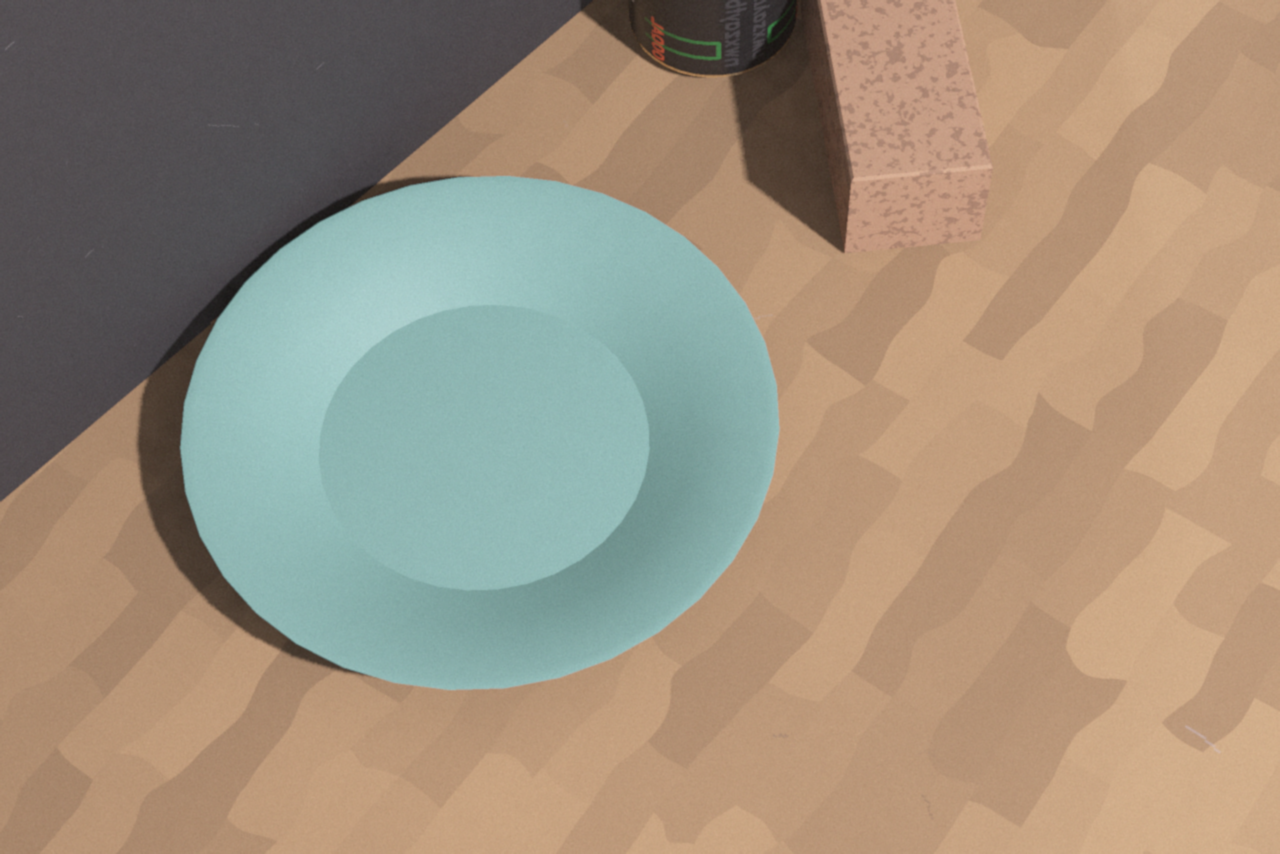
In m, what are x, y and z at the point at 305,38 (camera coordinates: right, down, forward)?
(-0.091, -0.106, 0.649)

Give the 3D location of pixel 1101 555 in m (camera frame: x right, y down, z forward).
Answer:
(0.127, 0.035, 0.653)

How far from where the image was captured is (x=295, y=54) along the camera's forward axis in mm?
650

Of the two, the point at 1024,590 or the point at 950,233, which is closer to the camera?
the point at 1024,590

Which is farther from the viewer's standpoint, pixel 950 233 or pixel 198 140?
pixel 950 233

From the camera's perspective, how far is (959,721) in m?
0.629

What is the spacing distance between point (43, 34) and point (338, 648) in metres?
0.174

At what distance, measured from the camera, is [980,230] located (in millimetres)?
703

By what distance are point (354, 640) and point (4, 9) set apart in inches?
7.32

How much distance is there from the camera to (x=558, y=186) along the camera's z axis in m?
0.699

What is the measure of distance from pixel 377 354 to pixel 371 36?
91mm

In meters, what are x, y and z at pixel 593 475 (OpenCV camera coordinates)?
(-0.013, 0.014, 0.665)

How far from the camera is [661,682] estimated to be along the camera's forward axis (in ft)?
2.088

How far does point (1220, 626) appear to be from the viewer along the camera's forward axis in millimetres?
641

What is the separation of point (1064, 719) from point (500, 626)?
0.497 ft

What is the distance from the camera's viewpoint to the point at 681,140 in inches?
28.72

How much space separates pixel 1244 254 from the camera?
0.704m

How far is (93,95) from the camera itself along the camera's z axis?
593 mm

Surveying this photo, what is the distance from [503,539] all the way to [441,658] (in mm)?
45

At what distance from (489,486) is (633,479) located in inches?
1.59
